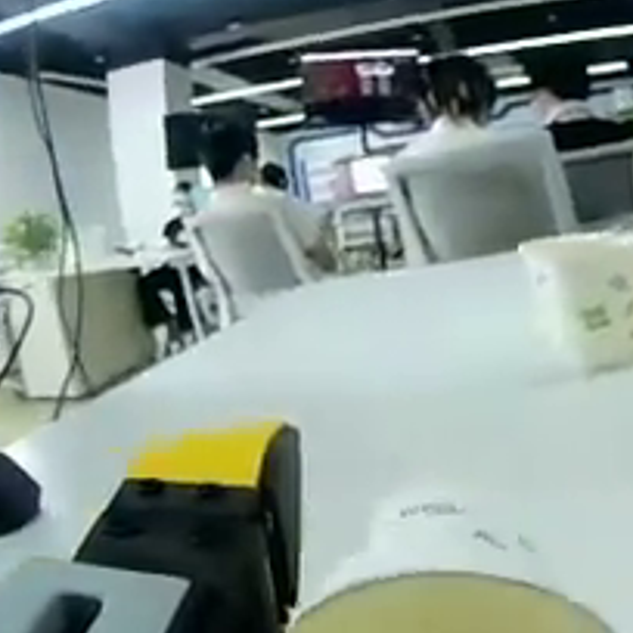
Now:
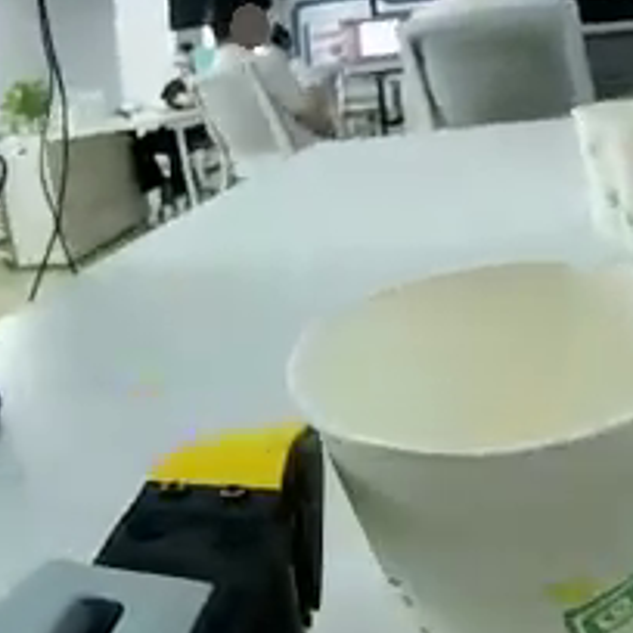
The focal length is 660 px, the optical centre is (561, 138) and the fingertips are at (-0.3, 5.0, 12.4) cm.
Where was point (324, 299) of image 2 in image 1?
[316, 419]
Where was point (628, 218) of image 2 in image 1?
[566, 337]
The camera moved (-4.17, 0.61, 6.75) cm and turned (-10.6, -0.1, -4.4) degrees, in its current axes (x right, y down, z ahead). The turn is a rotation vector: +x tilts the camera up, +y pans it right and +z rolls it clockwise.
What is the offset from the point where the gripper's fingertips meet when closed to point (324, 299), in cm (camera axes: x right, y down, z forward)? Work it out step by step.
In image 1: (316, 419)
Lens distortion: too large to triangulate
Depth ≈ 35.4 cm
Right of the camera ≈ -13.6 cm
Down from the camera ≈ 9.2 cm
From the fingertips = (right, down, depth) − fingertips = (-13.6, 9.2, 35.4) − (-0.3, 5.0, 12.4) = (-13.3, 4.2, 23.0) cm
Between the fingers? no
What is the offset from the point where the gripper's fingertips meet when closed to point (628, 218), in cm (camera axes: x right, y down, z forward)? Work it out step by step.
In image 1: (566, 337)
Lens distortion: small
Corrected for the turn = (566, 337) rotated by (10.6, 0.1, 4.4) degrees = (557, 209)
Parallax in x = 557 − 628 = -71 px
Pixels from centre = 557 − 561 = -4 px
Depth = (focal length × move right − pixels from centre × move ahead) / parallax = (660 × (-4.17) − (-4) × 6.75) / (-71) = (-2752.2 − (-27)) / (-71) = -2725.2 / (-71) = 38.4 cm
Right of the camera = (x − centre x) × depth / focal length = (628 − 561) × 38.4 / 660 = 3.9 cm
Down from the camera = (y − centre y) × depth / focal length = (218 − 138) × 38.4 / 660 = 4.7 cm
From the fingertips = (right, down, depth) − fingertips = (3.9, 4.7, 38.4) − (-0.3, 5.0, 12.4) = (4.2, -0.3, 26.0) cm
Between the fingers? no
